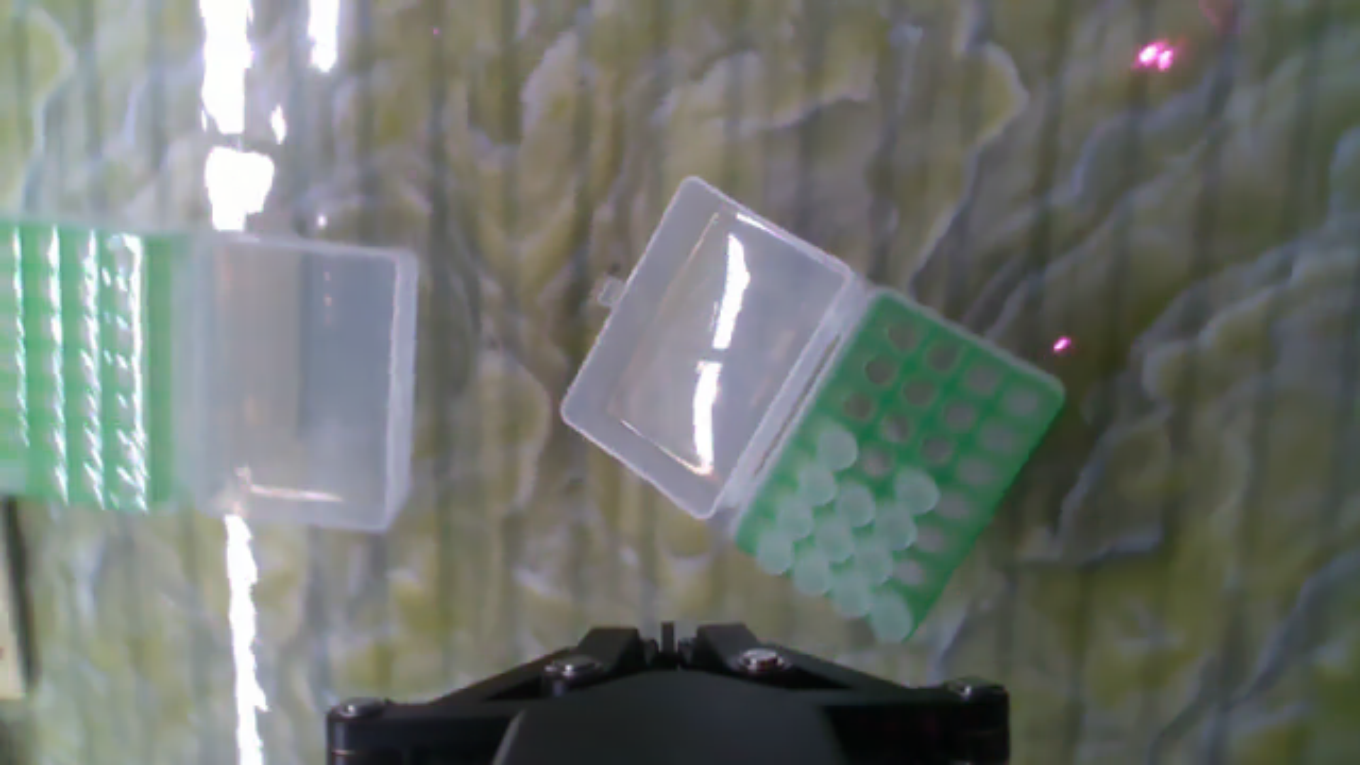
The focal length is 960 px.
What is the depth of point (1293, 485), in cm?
50.3
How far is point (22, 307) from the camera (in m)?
0.419
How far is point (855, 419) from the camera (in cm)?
38.7
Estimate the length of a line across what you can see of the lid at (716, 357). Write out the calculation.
Actual span ~ 9.6 cm
Opposite edges: (613, 295), (795, 405)
Span in pixels = sqrt((795 - 613)**2 + (405 - 295)**2) = 213 px
